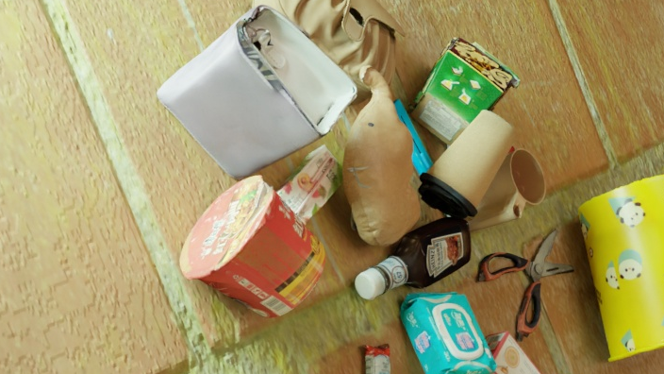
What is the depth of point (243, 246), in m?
0.908
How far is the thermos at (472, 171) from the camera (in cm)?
116.8
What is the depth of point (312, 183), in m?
1.047
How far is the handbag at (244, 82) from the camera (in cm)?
96.0
